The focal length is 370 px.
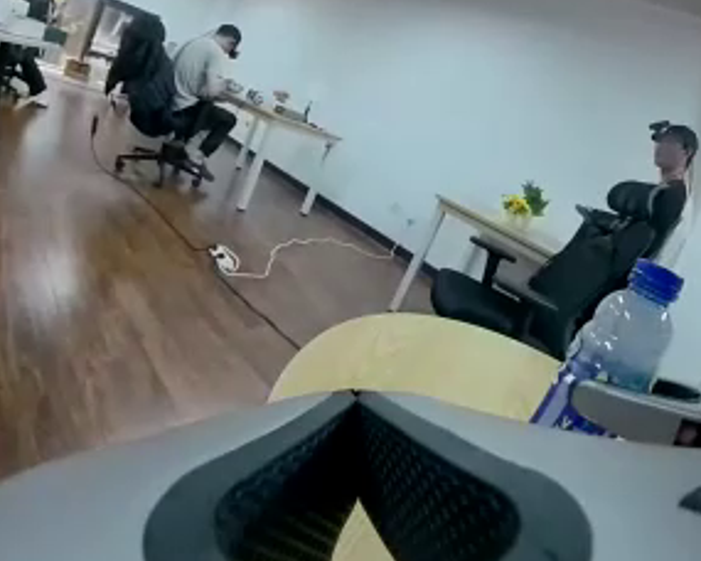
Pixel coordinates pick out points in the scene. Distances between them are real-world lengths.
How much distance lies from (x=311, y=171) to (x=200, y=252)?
6.947ft

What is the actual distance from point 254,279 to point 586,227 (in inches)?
62.94

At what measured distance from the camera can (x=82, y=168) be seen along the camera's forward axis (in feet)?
6.610

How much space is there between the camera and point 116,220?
5.683ft

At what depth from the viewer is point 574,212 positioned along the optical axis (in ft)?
7.413

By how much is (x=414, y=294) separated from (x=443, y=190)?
91.1 centimetres

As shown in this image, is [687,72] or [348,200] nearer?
[687,72]

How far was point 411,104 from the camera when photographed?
2872 millimetres

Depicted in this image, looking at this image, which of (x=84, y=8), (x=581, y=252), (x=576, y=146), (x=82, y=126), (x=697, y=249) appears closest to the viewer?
(x=581, y=252)

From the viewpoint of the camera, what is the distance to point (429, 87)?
2.745 metres

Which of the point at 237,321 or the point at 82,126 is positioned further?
the point at 82,126

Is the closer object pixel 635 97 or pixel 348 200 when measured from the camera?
pixel 635 97

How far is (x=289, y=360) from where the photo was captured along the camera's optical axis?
146.8 centimetres

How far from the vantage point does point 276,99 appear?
2.863 meters

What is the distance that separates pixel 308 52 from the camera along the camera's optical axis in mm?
3458

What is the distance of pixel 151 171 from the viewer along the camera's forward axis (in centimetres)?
249.7

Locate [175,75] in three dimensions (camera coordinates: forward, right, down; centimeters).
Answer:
(206.2, -116.9, -130.8)

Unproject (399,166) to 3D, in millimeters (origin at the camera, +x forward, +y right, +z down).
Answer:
(3042, 422, -968)

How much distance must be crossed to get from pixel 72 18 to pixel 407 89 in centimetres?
439.7

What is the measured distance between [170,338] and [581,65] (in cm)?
287.0

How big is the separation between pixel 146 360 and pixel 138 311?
9.94 inches

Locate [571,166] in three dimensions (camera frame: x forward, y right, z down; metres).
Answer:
(2.211, 1.509, -0.724)

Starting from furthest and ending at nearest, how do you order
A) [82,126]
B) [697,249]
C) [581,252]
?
1. [82,126]
2. [697,249]
3. [581,252]
